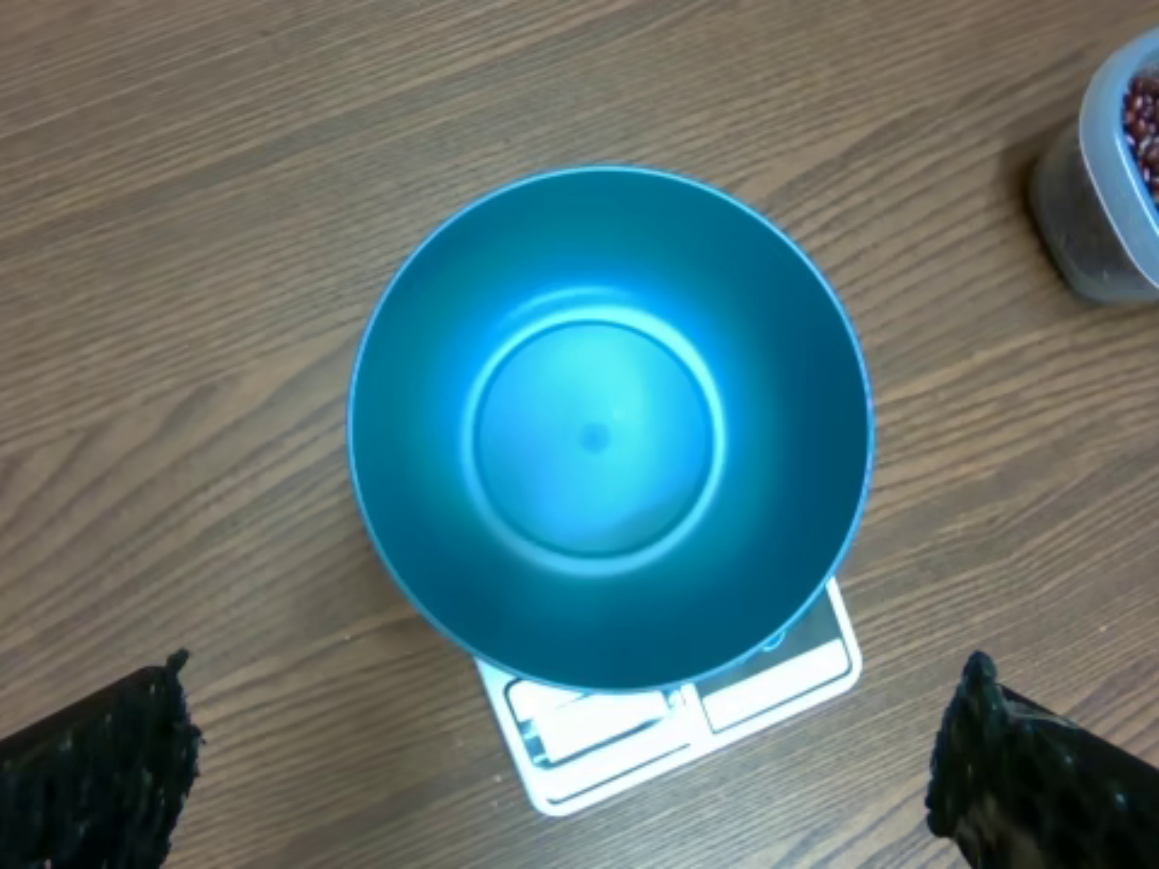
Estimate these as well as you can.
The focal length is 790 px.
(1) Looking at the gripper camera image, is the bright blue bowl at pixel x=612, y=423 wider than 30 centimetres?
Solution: No
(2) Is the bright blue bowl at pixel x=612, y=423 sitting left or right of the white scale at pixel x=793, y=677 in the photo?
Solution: Left
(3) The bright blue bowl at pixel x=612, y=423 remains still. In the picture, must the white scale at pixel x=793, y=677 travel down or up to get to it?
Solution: Up
